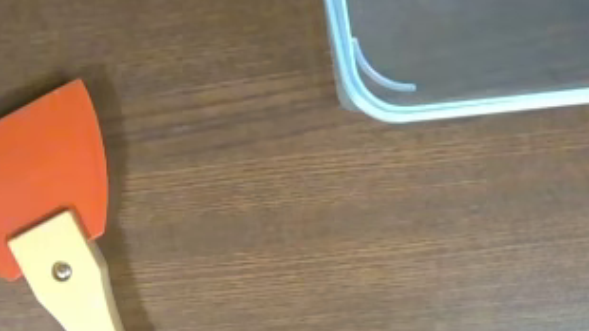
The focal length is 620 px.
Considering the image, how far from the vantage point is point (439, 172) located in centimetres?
30.5

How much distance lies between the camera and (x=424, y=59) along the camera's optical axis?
305mm

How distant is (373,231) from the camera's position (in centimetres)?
30.3

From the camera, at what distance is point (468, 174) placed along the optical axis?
12.02 inches

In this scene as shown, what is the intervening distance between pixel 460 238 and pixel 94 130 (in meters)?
0.183

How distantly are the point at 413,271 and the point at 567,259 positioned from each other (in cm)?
7.4

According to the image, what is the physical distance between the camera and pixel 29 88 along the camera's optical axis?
29.7 cm

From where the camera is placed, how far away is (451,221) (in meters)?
0.305

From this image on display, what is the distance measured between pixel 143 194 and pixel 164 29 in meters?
0.081

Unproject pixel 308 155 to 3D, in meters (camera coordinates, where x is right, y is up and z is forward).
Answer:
(0.006, 0.005, 0.302)

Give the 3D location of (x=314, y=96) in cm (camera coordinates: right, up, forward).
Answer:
(0.9, 3.3, 30.3)

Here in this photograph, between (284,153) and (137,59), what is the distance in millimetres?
85

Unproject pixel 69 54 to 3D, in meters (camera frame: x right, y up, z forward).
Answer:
(-0.111, 0.055, 0.298)

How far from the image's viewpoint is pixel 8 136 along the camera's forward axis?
0.282 metres

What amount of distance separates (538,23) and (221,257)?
0.189 meters

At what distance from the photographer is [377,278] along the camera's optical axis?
0.995ft

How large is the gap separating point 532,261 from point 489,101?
0.080m

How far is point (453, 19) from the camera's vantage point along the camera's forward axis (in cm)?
30.6
